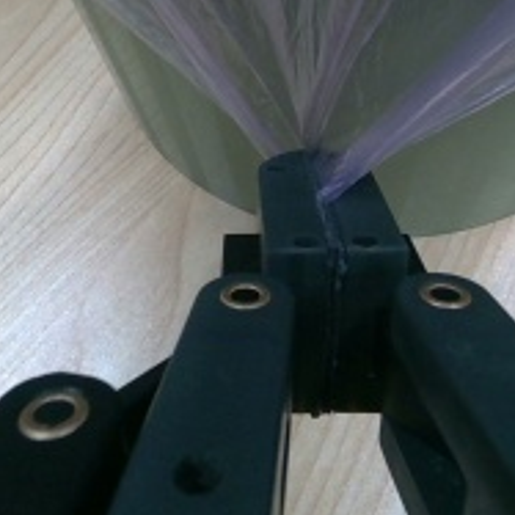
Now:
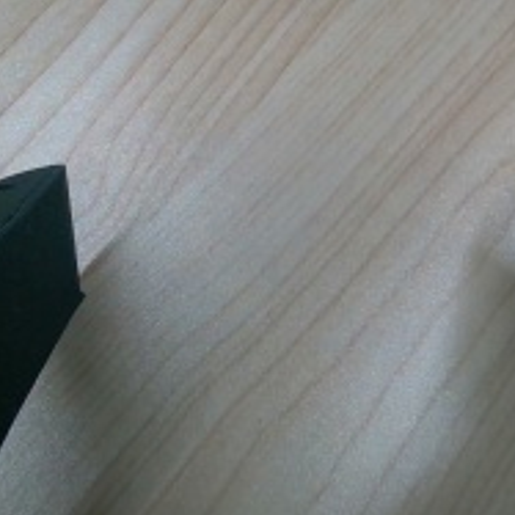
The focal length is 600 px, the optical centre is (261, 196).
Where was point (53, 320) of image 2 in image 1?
on the gripper
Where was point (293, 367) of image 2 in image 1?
out of view
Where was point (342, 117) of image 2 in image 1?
out of view
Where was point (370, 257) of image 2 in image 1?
out of view
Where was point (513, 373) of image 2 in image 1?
out of view
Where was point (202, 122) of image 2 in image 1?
out of view
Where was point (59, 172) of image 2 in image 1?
on the gripper
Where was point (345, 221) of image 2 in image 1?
out of view
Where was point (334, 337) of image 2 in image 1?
out of view
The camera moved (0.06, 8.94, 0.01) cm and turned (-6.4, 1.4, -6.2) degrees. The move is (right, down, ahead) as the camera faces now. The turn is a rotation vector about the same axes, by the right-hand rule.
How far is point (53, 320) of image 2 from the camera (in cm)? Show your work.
Same point in image 1: it moves with the camera, so can't triangulate
Depth ≈ 8.3 cm
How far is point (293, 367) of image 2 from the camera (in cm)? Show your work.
Same point in image 1: out of view, so can't triangulate
Depth ≈ 9.7 cm
